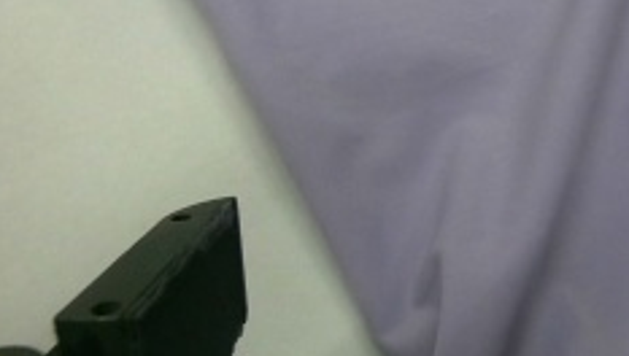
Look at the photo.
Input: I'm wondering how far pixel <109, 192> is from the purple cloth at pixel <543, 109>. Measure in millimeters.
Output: Somewhere around 121 mm.
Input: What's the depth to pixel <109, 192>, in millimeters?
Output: 166 mm, roughly.
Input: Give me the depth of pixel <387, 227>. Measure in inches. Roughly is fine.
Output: 6 in.
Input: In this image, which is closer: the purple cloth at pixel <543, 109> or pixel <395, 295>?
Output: Pixel <395, 295> is closer to the camera.
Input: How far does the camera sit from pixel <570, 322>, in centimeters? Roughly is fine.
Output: I'd estimate 13 cm.
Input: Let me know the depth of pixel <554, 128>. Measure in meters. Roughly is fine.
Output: Estimated at 0.16 m.
